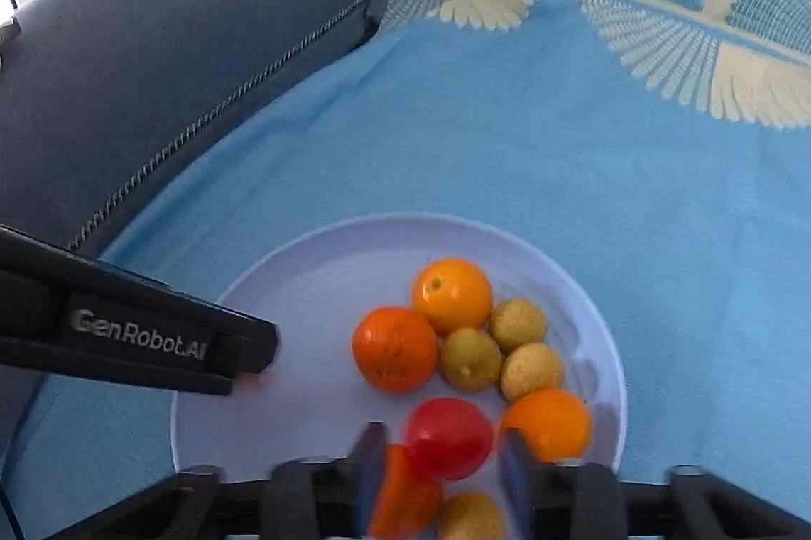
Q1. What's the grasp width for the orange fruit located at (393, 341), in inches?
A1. I'd put it at 1.4 inches.

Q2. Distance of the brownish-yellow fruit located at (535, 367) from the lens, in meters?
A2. It's 0.220 meters away.

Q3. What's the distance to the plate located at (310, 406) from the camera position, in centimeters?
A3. Looks like 23.3 centimeters.

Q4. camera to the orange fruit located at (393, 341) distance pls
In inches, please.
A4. Somewhere near 8.6 inches.

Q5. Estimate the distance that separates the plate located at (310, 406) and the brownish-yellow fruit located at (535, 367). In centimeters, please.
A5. About 10.1 centimeters, straight-line.

